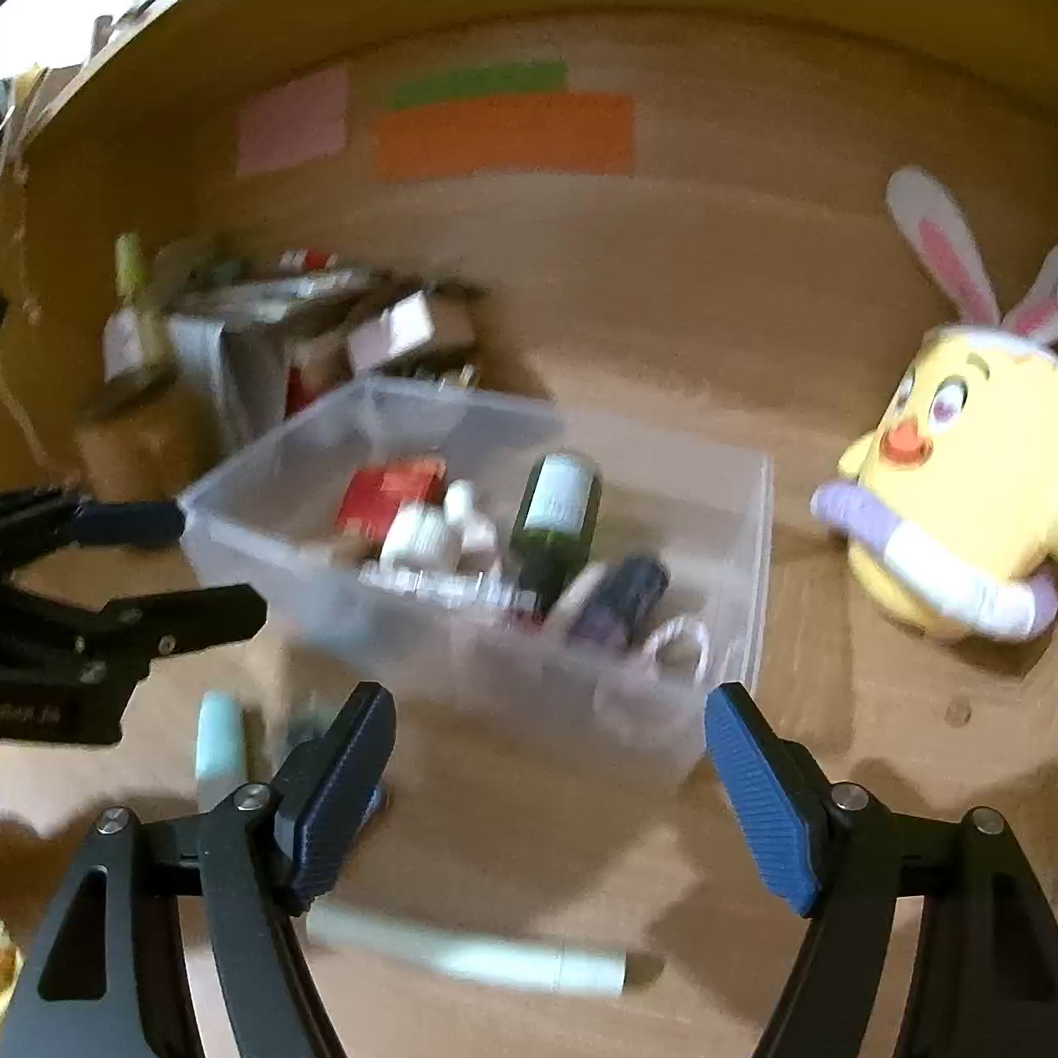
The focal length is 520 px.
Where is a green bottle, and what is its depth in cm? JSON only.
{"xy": [558, 512], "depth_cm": 25.6}
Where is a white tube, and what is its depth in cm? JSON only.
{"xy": [520, 965], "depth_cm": 12.8}
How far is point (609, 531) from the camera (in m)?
0.315
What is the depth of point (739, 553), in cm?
25.8
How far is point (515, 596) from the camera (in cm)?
24.1
